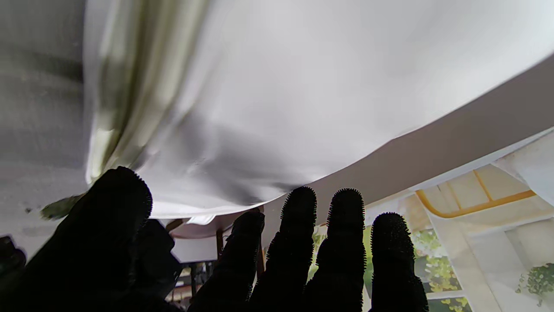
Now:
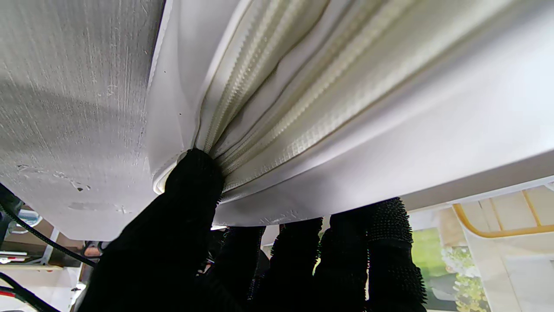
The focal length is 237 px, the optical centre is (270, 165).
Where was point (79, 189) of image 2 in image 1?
[27, 210]
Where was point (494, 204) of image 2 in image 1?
[451, 186]
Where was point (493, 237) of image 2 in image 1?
[453, 216]
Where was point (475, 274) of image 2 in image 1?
[443, 253]
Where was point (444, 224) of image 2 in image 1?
[410, 211]
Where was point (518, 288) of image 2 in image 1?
[481, 262]
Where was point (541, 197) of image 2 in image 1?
[489, 175]
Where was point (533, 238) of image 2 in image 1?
[488, 212]
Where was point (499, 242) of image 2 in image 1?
[459, 220]
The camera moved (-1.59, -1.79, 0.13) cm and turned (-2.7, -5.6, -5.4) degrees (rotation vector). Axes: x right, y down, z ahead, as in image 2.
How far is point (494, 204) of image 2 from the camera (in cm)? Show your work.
In image 1: (451, 186)
Lens distortion: small
Without the rotation = (451, 186) rotated by (2.7, 5.6, 5.4) degrees = (487, 196)
Parallax in y = 196 − 204 = -8 px, too small to triangulate
Depth by eye ≈ 46.7 cm
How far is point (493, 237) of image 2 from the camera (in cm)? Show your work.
In image 1: (453, 216)
Lens distortion: small
Without the rotation = (453, 216) rotated by (2.7, 5.6, 5.4) degrees = (485, 228)
Parallax in y = 228 − 237 = -9 px, too small to triangulate
Depth by eye ≈ 46.3 cm
